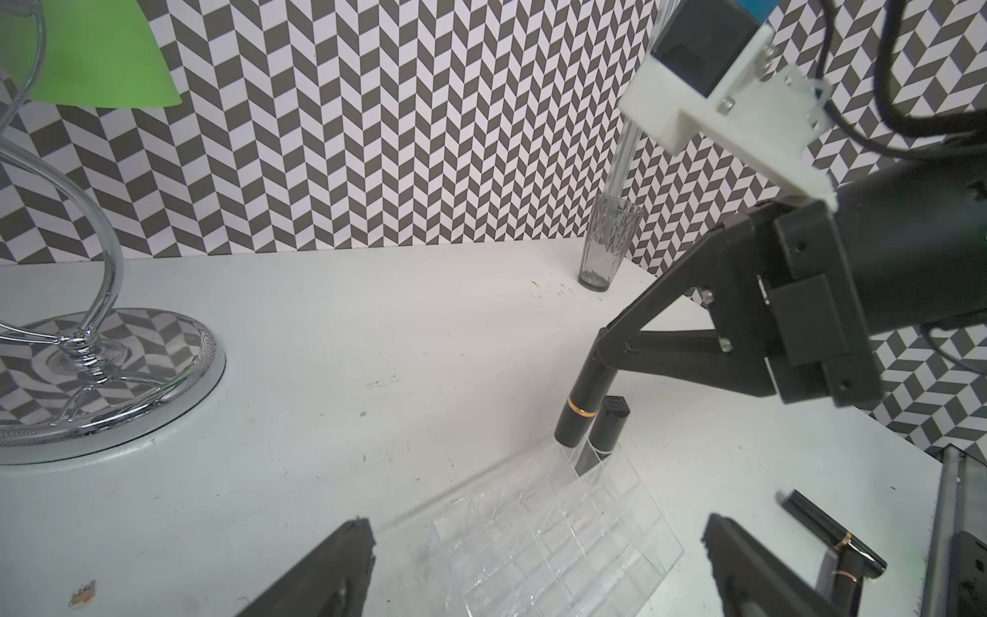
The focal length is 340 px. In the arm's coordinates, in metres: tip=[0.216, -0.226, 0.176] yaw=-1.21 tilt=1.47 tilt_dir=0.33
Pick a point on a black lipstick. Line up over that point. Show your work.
Black lipstick: at (580, 411)
Going straight down, the gripper lands: below the picture
Error right in the picture ≈ 0.056 m
Error up in the picture ≈ 0.116 m
Picture right, in the arm's axes = (cos(yaw), sin(yaw)) = (cos(-1.21), sin(-1.21)) = (0.353, -0.936)
Picture up, in the arm's axes = (-sin(yaw), cos(yaw)) = (0.936, 0.353)
Move = error right × picture right + error up × picture up = 0.056 × (0.353, -0.936) + 0.116 × (0.936, 0.353) = (0.128, -0.011) m
New position = tip + move = (0.216, -0.226) + (0.128, -0.011) = (0.344, -0.237) m
Distance to move = √(0.128² + (-0.011)²) = 0.128 m
Already lined up (within 0.02 m)? 0.128 ≥ 0.02, so no
